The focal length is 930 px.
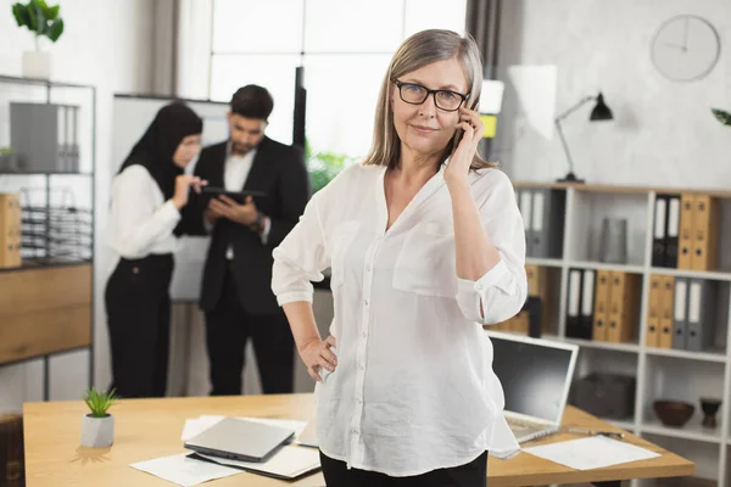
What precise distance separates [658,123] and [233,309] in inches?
90.8

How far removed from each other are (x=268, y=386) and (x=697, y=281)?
2064mm

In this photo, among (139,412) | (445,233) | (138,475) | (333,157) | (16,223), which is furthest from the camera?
(333,157)

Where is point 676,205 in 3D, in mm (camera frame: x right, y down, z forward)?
(1442, -178, 4305)

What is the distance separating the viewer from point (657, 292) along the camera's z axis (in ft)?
14.3

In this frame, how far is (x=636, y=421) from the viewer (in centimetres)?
441

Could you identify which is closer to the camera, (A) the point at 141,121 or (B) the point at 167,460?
(B) the point at 167,460

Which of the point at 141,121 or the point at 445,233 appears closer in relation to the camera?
the point at 445,233

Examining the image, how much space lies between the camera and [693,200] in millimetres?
4270

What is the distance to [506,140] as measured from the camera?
4.68 m

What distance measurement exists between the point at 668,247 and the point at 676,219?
0.45 feet

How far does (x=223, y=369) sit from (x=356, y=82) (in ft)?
6.11

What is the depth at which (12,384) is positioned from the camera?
15.9ft

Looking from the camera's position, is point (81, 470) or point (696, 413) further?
point (696, 413)

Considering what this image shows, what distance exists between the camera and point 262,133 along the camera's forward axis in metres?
4.54

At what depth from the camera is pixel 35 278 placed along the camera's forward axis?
14.4 ft

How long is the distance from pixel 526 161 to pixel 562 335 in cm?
89

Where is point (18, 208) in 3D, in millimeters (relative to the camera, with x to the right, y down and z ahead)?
(-1593, -160, 4270)

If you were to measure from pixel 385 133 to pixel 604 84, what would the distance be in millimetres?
3141

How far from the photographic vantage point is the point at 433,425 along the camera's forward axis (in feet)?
5.57

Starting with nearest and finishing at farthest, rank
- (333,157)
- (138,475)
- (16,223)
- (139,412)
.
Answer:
(138,475), (139,412), (16,223), (333,157)

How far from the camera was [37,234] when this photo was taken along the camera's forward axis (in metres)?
4.50

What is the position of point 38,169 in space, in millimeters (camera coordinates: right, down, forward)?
(-1538, -346, 4367)
